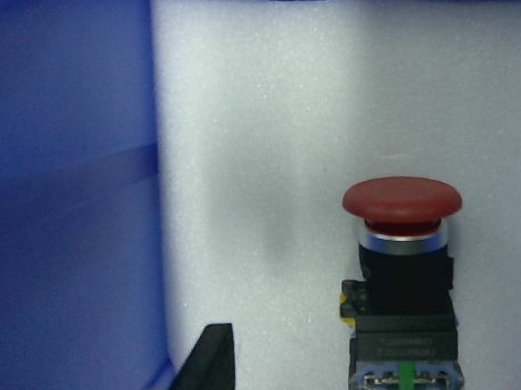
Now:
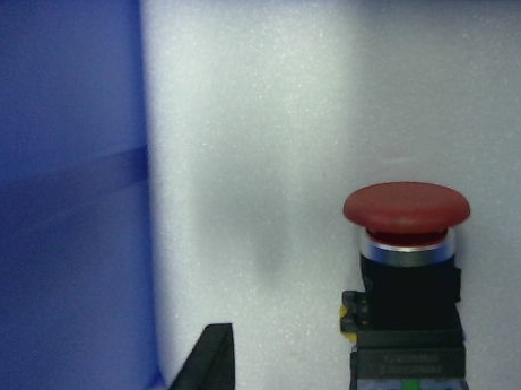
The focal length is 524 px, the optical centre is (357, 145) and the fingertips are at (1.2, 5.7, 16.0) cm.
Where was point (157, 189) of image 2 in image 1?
[167, 184]
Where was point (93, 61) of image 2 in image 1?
[108, 63]
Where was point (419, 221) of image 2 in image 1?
[414, 211]
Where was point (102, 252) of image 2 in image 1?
[114, 243]
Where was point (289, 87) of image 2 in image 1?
[292, 87]
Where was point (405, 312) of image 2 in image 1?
[401, 298]
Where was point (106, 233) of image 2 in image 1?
[119, 225]
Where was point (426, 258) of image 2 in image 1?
[420, 247]
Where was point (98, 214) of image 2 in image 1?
[108, 208]
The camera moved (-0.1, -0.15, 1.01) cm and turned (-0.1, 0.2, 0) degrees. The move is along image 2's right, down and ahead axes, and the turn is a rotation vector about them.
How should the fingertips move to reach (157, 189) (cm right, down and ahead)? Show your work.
Same point in image 1: (167, 184)
Lens distortion: small
Without the rotation = (167, 184) rotated by (0.1, -0.2, 0) degrees = (165, 183)
Parallax in x = 165 - 157 = 8 px, too small to triangulate
Depth ≈ 18.1 cm
Right of the camera = (x - centre x) * depth / focal length = (157 - 357) * 18.1 / 524 = -6.9 cm
Down from the camera = (y - centre y) * depth / focal length = (189 - 145) * 18.1 / 524 = 1.5 cm
Offset = (right, down, depth) - fingertips = (-6.9, 1.5, 18.1) - (1.2, 5.7, 16.0) = (-8.1, -4.2, 2.1) cm
Between the fingers? no
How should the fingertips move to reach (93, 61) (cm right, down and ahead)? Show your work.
Same point in image 1: (108, 63)
Lens distortion: small
Without the rotation = (108, 63) rotated by (0.1, -0.2, 0) degrees = (106, 62)
Parallax in x = 106 - 93 = 13 px
Pixels from centre = 106 - 357 = -251 px
Depth = (focal length * move right - pixels from centre * move ahead) / parallax = (524 * (-0.1) - (-251) * 1.01) / 13 = (-52.4 - (-253.51)) / 13 = 201.11 / 13 = 15.5 cm
Right of the camera = (x - centre x) * depth / focal length = (93 - 357) * 15.5 / 524 = -7.8 cm
Down from the camera = (y - centre y) * depth / focal length = (61 - 145) * 15.5 / 524 = -2.5 cm
Offset = (right, down, depth) - fingertips = (-7.8, -2.5, 15.5) - (1.2, 5.7, 16.0) = (-9.0, -8.2, -0.5) cm
Between the fingers? no
